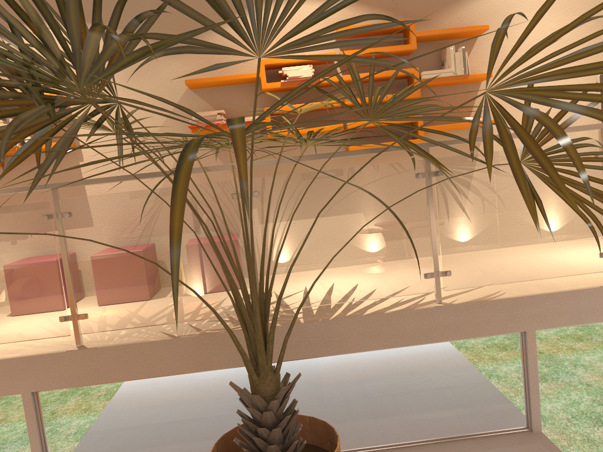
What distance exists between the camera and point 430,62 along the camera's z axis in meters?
4.18

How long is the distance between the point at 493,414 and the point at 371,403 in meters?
0.71

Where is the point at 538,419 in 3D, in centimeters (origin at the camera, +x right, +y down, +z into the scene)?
(135, 110, 297)

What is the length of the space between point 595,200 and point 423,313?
3.75 feet

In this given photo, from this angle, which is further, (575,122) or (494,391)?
(575,122)

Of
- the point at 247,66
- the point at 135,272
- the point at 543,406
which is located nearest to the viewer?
the point at 135,272

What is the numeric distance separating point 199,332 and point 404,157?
2.27 metres

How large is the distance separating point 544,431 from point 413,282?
1181 mm

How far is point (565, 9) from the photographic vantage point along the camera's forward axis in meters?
4.19

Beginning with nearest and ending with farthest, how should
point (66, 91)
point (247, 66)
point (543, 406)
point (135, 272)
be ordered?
point (66, 91)
point (135, 272)
point (543, 406)
point (247, 66)

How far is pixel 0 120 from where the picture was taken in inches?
153

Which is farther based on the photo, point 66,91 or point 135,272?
point 135,272

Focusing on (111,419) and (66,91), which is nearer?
(66,91)

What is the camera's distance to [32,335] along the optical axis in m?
2.82

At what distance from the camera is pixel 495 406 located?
2987 mm

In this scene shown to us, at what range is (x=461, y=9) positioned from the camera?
4152mm

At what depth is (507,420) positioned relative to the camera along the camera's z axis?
118 inches

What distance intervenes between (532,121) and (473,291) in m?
1.14

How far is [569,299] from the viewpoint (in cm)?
290

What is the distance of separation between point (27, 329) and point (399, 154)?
2915mm

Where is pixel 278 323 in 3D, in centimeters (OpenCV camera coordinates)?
(-12, 54, 288)

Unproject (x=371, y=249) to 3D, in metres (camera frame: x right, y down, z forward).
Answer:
(0.38, 0.13, 2.86)

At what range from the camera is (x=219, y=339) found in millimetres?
2832
